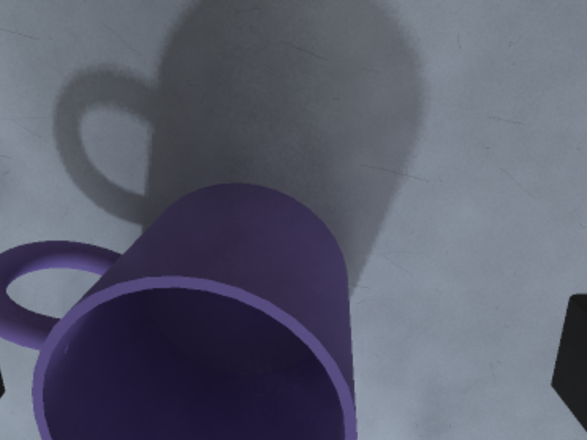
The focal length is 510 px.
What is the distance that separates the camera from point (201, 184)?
0.195m

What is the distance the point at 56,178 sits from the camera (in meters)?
0.199

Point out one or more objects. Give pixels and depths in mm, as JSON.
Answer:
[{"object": "mug", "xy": [195, 367], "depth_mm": 215}]

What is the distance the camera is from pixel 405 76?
177 millimetres

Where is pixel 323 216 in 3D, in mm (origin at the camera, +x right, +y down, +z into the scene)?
(11, -2, 196)

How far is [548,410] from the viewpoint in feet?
0.717

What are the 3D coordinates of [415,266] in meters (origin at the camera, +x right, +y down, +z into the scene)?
(0.047, 0.018, 0.201)

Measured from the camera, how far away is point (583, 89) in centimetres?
17.4

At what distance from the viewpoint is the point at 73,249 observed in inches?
7.14

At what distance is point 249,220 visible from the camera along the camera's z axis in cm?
15.9

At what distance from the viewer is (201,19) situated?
0.175 m
